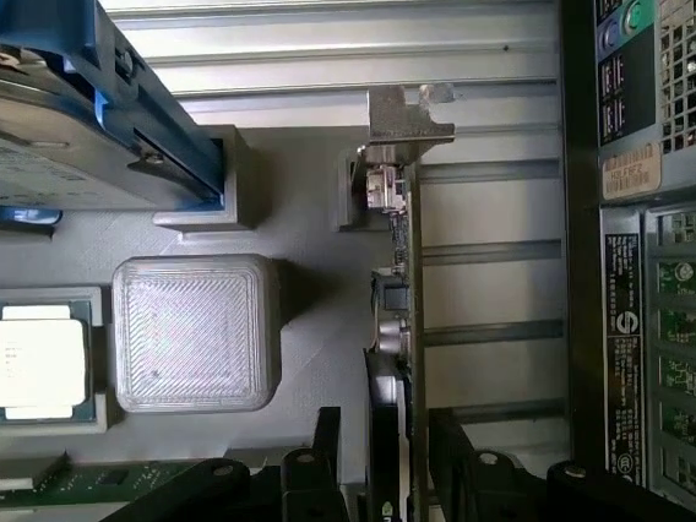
1. If I'm looking through this camera, how far away is pixel x=474, y=125? Answer in cm.
23
2. What distance separates pixel x=418, y=447 from the camera? Answer in cm.
15
3. Tell me: pixel x=389, y=386 or pixel x=129, y=462, which is nearer the camera?
pixel x=389, y=386
